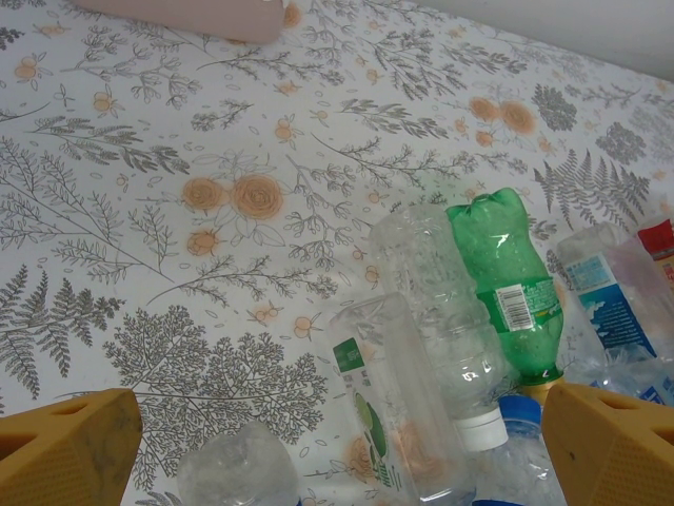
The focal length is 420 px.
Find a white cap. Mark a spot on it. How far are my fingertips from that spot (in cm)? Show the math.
Where the fingertips would meet: pixel (340, 407), depth: about 9.3 cm
White cap: pixel (482, 432), depth: about 26.0 cm
Ahead = object depth - fingertip depth = 26.0 - 9.3 = 16.7 cm
Right of the fingertips: about 9.3 cm
Down from the fingertips: about 7.8 cm
Straight-line distance = sqrt(ahead^2 + right^2 + down^2) = sqrt(16.7^2 + 9.3^2 + 7.8^2) = 20.6 cm
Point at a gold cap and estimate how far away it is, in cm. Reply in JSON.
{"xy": [537, 392], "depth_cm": 30.1}
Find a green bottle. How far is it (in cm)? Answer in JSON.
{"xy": [516, 287], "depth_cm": 28.9}
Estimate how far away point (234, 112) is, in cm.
34.4
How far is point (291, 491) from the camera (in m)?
0.248
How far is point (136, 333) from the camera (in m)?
0.266
